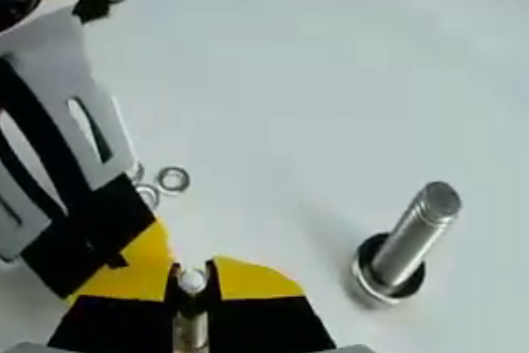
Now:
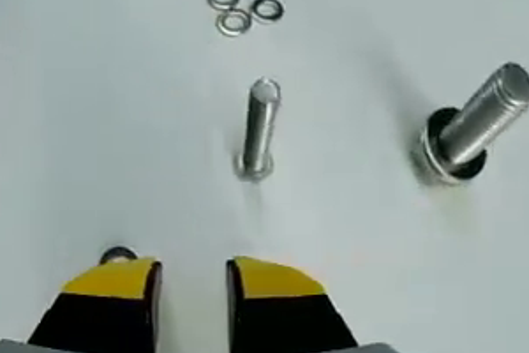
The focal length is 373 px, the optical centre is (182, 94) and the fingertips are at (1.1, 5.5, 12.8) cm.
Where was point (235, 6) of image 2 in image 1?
[140, 181]
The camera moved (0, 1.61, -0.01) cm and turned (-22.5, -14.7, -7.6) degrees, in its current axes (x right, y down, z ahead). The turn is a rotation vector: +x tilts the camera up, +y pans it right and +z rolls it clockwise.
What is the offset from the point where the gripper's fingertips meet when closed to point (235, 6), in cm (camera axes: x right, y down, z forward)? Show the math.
Same point in image 1: (140, 181)
Lens distortion: too large to triangulate
Depth by eye ≈ 20.8 cm
Right of the camera ≈ 3.0 cm
Down from the camera ≈ -5.1 cm
Offset = (right, down, depth) - fingertips = (3.0, -5.1, 20.8) - (1.1, 5.5, 12.8) = (1.9, -10.6, 8.0) cm
Between the fingers? no
